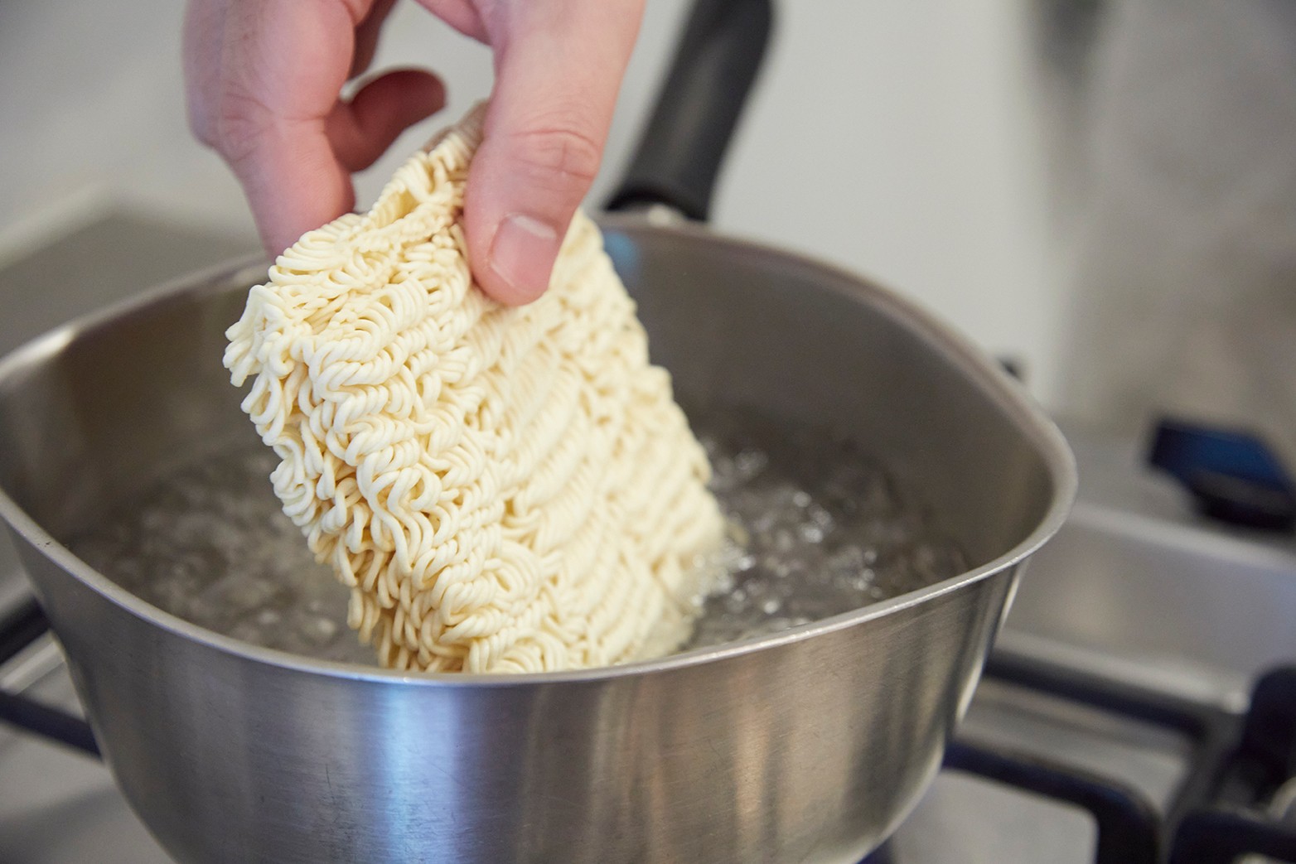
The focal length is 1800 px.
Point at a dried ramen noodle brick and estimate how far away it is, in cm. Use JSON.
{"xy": [473, 439], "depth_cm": 38.1}
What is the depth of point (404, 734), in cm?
32.8
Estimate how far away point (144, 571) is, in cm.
47.2
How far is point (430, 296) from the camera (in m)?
0.38
